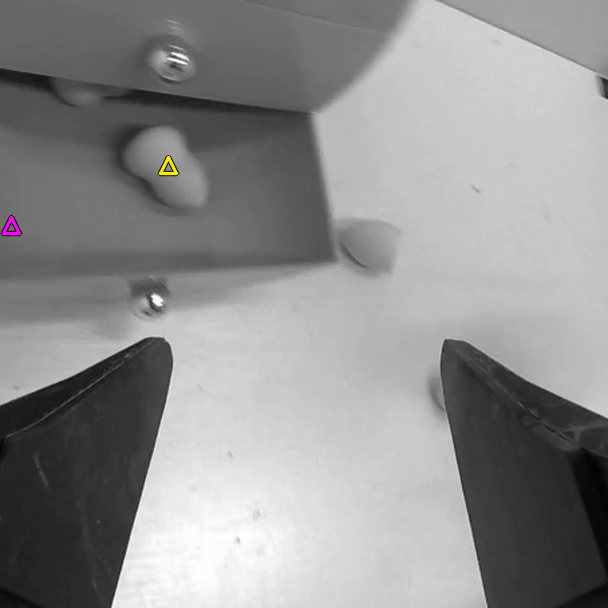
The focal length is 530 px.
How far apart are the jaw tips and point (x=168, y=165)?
216 millimeters.

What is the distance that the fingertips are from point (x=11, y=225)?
226 millimeters.

